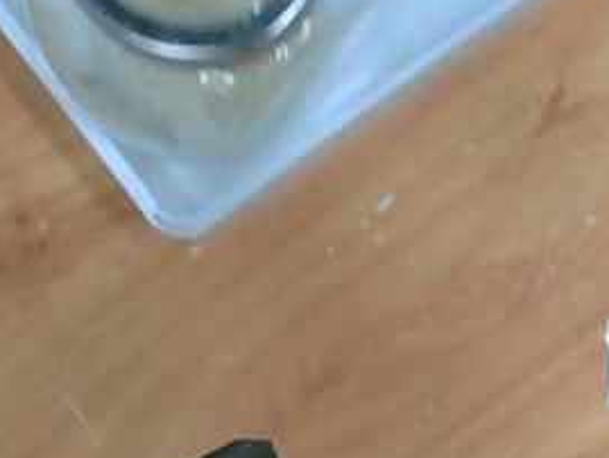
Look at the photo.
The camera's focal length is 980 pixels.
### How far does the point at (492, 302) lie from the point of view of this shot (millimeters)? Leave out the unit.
370

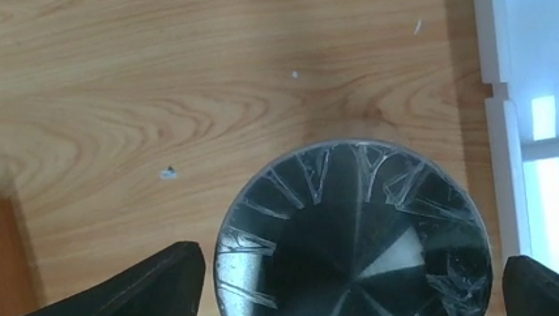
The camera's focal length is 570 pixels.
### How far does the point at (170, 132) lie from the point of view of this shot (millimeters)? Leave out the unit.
298

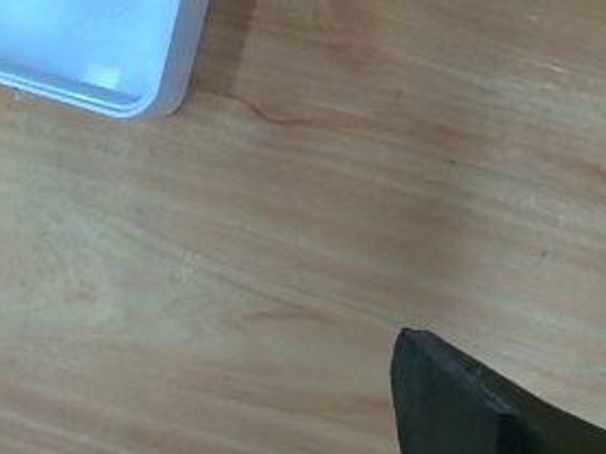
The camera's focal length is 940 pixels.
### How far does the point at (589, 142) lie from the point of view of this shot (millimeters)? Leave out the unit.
311

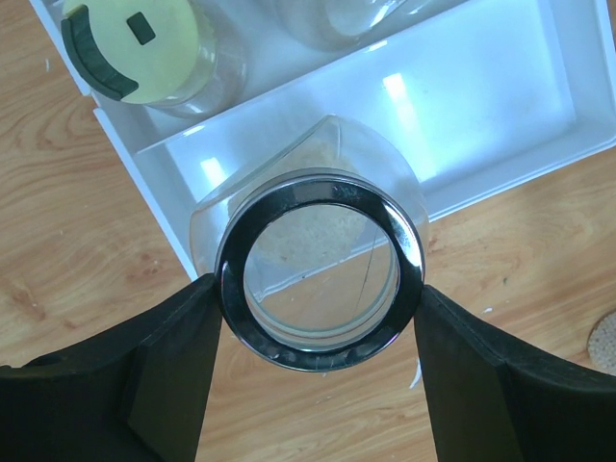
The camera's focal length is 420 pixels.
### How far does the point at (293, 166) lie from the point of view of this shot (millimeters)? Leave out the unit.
145

